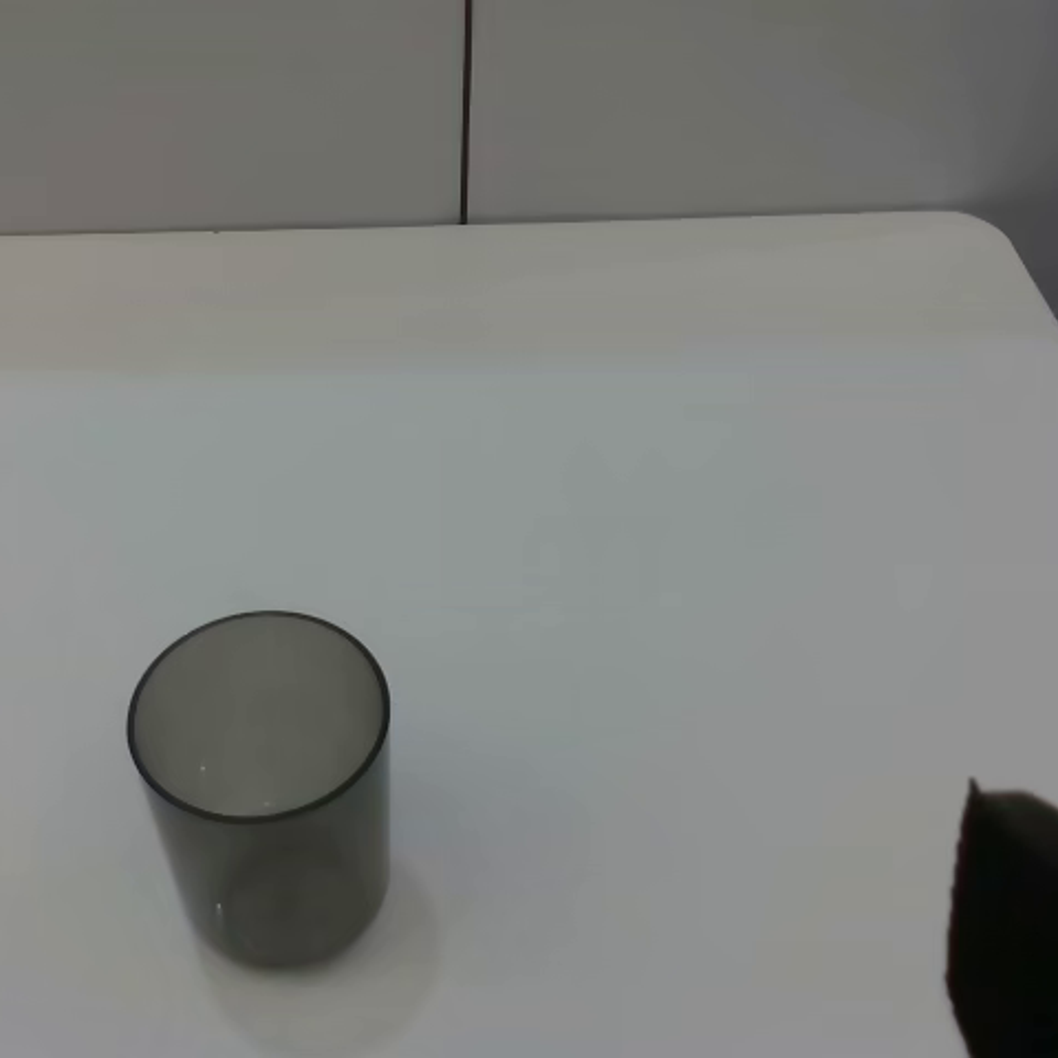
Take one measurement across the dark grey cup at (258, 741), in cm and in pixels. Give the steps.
Real size ≈ 10.5 cm
Opposite edges: (258, 613), (258, 964)
Apparent size = 964 - 613 = 351 px
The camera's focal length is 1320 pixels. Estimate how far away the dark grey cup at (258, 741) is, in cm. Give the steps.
Distance = focal length * real size / apparent size = 1320 * 10.5 / 351 = 39.5 cm
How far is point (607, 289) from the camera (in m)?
0.65
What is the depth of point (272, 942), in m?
0.38
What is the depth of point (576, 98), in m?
0.64
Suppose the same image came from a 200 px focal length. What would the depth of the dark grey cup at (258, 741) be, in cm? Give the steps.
Distance = focal length * real size / apparent size = 200 * 10.5 / 351 = 6.0 cm
